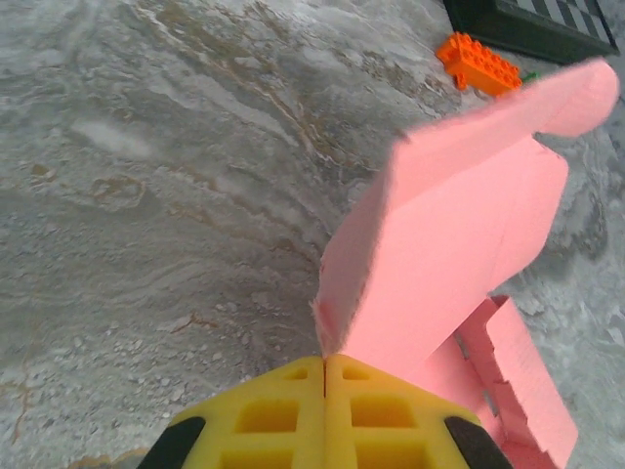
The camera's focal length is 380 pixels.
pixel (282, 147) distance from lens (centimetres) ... 23.0
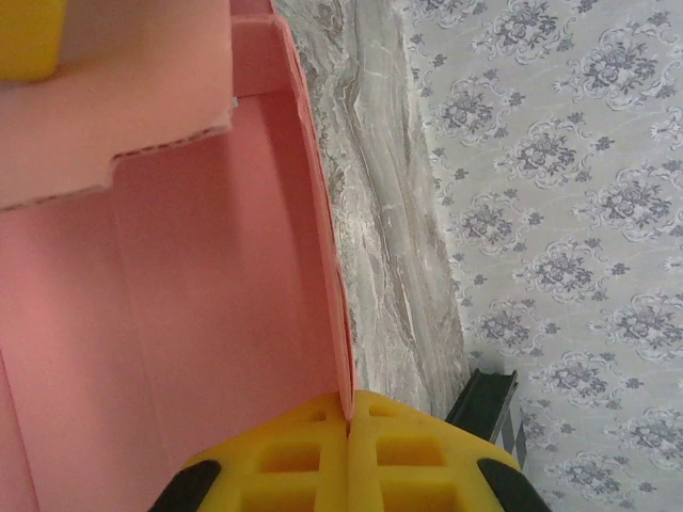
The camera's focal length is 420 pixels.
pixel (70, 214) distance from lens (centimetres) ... 11.9
